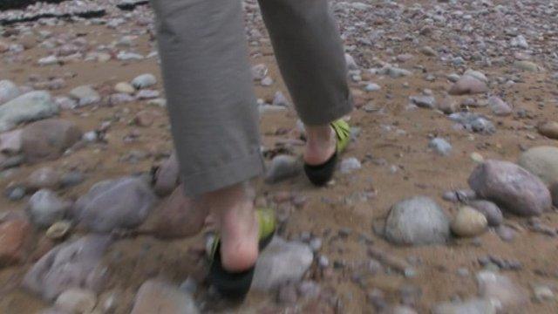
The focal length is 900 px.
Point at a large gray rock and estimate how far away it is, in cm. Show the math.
Pixel: (69, 268)
Edge pixels: (26, 288), (110, 242)
Apparent size = sqrt((110 - 26)^2 + (288 - 242)^2) = 96 px
Actual size ≈ 22.8 cm
Distance from the camera = focal length * actual size / apparent size = 900 * 22.8 / 96 = 213.8 cm
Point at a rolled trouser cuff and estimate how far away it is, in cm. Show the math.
Pixel: (224, 174)
Edge pixels: (184, 188), (262, 162)
Apparent size = sqrt((262 - 184)^2 + (188 - 162)^2) = 82 px
Actual size ≈ 17.2 cm
Distance from the camera = focal length * actual size / apparent size = 900 * 17.2 / 82 = 188.8 cm
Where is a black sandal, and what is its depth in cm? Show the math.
Pixel: (241, 278)
Edge pixels: (219, 293), (272, 210)
Apparent size = sqrt((272 - 219)^2 + (293 - 210)^2) = 98 px
Actual size ≈ 21.9 cm
Distance from the camera = focal length * actual size / apparent size = 900 * 21.9 / 98 = 201.1 cm
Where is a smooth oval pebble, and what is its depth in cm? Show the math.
Pixel: (469, 222)
Edge pixels: (452, 223), (487, 221)
Apparent size = sqrt((487 - 452)^2 + (223 - 221)^2) = 35 px
Actual size ≈ 8.9 cm
Distance from the camera = focal length * actual size / apparent size = 900 * 8.9 / 35 = 228.9 cm
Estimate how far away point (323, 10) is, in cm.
224.4
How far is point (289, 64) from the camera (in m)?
2.319
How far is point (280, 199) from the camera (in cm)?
245.5
